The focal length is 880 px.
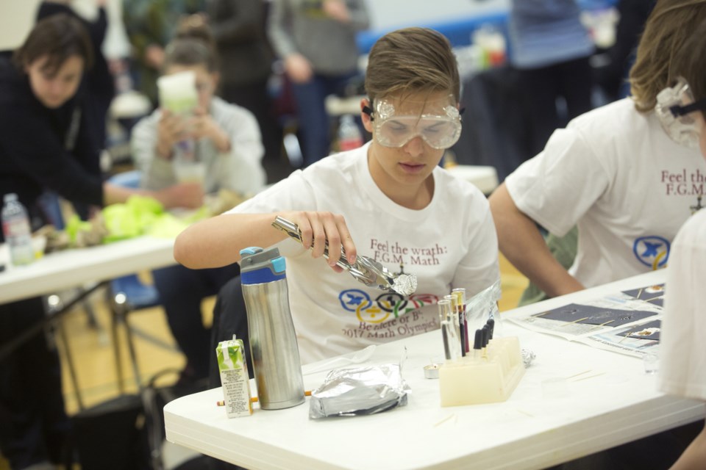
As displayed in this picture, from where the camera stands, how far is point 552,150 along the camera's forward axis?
238 cm

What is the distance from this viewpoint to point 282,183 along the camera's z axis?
2146 millimetres

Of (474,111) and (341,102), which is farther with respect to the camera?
(341,102)

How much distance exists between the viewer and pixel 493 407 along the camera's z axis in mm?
1470

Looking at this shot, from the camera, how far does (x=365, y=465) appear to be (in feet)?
4.18

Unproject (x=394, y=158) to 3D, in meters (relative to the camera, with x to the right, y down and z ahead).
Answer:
(0.10, -0.18, 2.04)

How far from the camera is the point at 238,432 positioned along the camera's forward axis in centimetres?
149

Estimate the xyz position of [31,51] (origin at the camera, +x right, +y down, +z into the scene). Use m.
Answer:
(-1.33, -0.76, 3.66)

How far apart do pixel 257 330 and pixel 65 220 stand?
6170 mm

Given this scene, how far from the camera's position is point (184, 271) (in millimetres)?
3812

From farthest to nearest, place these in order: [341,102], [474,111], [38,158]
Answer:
[341,102], [474,111], [38,158]

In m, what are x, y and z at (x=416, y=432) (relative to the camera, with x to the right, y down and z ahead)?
(0.10, 0.31, 1.40)

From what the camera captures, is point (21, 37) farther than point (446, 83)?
Yes

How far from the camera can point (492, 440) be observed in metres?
1.32

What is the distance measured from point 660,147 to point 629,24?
3.76 metres

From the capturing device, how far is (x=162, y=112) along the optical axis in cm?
379

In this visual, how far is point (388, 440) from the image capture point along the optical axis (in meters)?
1.37

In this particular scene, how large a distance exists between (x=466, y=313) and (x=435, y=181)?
2.01 feet

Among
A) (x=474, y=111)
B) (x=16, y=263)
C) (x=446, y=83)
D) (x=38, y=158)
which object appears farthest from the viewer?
(x=474, y=111)

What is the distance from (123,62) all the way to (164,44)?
3605mm

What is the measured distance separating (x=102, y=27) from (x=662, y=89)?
5048mm

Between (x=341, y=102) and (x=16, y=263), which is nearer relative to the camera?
(x=16, y=263)

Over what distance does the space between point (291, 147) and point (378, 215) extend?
700 centimetres
